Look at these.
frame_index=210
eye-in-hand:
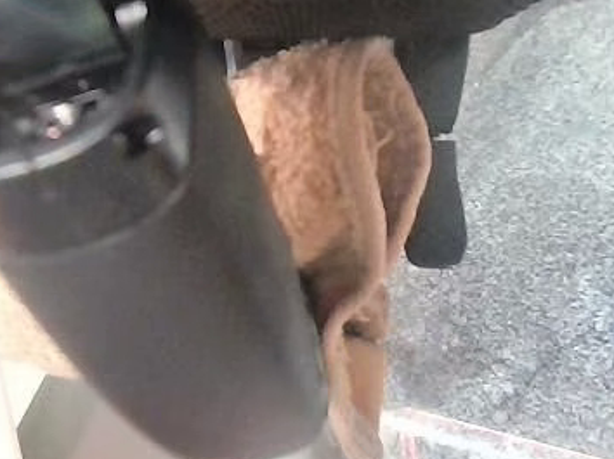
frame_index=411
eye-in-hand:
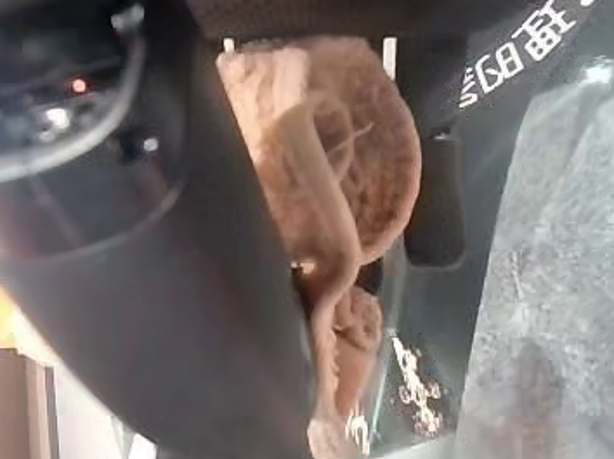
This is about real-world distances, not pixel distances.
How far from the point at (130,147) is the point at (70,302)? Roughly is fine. 0.02 m
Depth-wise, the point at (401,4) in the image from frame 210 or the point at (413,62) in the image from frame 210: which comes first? the point at (401,4) in the image from frame 210
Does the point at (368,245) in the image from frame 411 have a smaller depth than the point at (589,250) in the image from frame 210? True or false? true
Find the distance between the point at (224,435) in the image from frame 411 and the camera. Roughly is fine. 0.09 m
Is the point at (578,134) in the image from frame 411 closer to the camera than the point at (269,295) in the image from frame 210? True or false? false
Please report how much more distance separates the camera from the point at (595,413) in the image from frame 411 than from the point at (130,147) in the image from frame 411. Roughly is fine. 0.55 m
